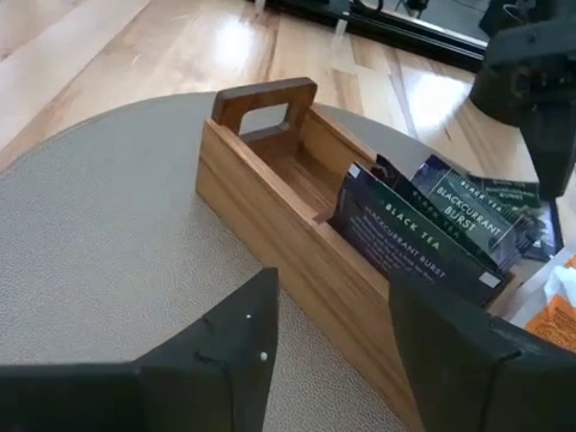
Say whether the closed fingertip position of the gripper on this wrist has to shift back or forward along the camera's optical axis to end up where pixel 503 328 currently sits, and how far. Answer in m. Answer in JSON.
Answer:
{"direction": "back", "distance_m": 0.039}

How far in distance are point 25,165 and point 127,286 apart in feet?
0.323

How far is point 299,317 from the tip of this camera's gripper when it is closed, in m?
0.090

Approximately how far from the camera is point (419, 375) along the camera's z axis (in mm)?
87

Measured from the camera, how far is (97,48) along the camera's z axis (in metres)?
0.322

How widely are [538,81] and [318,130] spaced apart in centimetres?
16.0

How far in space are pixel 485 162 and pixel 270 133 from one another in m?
0.235

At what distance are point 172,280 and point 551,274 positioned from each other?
0.164 metres

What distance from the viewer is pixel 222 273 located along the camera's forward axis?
0.655 feet

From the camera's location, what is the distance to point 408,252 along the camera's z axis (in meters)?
0.149

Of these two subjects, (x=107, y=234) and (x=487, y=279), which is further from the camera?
(x=107, y=234)

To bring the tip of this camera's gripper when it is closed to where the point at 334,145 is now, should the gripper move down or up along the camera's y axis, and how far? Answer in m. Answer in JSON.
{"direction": "up", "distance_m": 0.062}

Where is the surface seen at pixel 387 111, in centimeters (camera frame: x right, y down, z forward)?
(9.8, -10.4, 38.3)

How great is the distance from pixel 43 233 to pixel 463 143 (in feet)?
1.171

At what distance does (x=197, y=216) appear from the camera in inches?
8.74

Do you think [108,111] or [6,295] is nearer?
[6,295]

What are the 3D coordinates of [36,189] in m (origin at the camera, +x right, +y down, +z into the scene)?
(-0.131, -0.014, 0.208)

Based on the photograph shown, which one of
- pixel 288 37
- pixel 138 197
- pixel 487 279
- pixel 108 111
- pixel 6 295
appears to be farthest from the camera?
pixel 288 37

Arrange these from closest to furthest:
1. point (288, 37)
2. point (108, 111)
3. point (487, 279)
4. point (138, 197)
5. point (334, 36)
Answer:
point (487, 279) → point (138, 197) → point (108, 111) → point (288, 37) → point (334, 36)

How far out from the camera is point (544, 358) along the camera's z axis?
5.8 cm

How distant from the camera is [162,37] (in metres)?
0.366

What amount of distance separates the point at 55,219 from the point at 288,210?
0.386ft

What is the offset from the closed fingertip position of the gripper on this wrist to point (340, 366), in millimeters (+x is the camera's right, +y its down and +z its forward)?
(10, 51, 72)

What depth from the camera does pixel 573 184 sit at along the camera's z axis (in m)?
0.380

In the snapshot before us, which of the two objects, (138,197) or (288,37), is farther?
(288,37)

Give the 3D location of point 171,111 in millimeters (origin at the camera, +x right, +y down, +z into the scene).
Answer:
(-85, -76, 286)

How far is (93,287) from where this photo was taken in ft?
0.582
